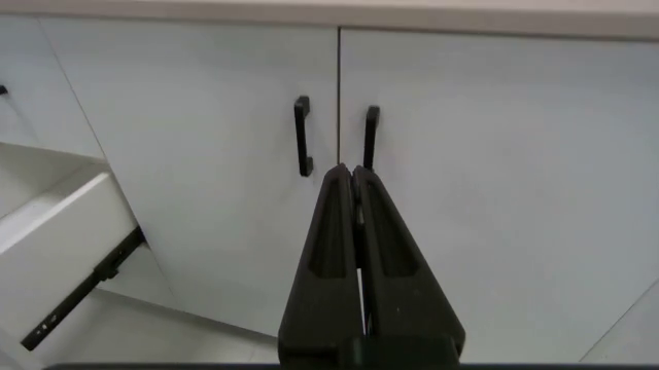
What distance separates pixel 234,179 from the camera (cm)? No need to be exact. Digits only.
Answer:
49
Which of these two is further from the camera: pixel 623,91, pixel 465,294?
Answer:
pixel 465,294
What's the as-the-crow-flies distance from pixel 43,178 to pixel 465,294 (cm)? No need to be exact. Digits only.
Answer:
92
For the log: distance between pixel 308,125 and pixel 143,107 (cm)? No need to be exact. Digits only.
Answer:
24
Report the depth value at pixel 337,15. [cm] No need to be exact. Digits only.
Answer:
31
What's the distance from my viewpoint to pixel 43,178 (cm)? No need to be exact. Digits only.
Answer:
76
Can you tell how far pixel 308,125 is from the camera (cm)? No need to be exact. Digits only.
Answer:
40
